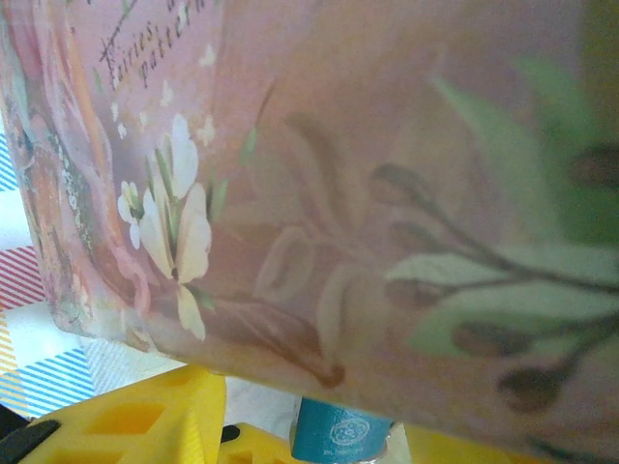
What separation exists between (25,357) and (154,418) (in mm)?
643

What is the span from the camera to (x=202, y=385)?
0.248 feet

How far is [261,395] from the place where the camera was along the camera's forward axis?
0.215 m

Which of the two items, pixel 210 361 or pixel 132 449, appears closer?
pixel 132 449

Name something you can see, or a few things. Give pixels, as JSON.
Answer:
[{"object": "tin", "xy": [386, 193]}]

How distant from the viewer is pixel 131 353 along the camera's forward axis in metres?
0.382

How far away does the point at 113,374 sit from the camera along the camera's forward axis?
454mm

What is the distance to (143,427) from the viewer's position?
0.072 m

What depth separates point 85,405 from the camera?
0.068m

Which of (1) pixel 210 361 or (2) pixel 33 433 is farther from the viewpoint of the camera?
(1) pixel 210 361

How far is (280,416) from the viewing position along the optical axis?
205mm

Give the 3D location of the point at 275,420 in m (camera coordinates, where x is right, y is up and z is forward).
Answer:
(-0.017, -0.104, 0.210)

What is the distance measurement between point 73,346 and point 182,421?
66.1 cm

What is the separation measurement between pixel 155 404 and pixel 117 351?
40.5cm

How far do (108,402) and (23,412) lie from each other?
657 mm

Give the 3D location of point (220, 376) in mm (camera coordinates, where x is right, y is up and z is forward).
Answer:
(-19, -32, 85)

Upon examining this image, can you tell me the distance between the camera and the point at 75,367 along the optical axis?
1.978 feet
